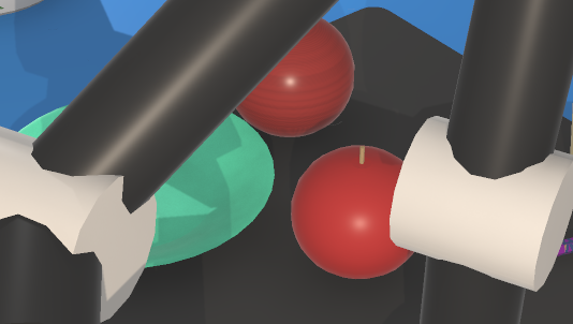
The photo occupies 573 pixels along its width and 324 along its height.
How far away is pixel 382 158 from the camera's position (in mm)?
682

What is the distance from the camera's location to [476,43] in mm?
491

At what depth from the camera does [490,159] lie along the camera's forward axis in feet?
1.63

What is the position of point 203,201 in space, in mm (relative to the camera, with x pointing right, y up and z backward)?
(-49, -23, -752)

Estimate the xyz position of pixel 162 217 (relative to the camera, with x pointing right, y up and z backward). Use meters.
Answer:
(-0.072, -0.032, -0.740)

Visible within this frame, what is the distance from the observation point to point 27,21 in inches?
36.28

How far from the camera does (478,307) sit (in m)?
0.53

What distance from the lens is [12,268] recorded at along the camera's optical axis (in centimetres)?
41.0

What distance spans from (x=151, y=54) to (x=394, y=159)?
273mm

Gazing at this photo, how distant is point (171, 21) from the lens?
43.9 cm

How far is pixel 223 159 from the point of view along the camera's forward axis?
2.540 ft

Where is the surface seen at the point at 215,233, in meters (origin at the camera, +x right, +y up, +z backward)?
(-0.040, -0.040, -0.713)

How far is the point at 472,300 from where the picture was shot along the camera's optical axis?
53.1 cm
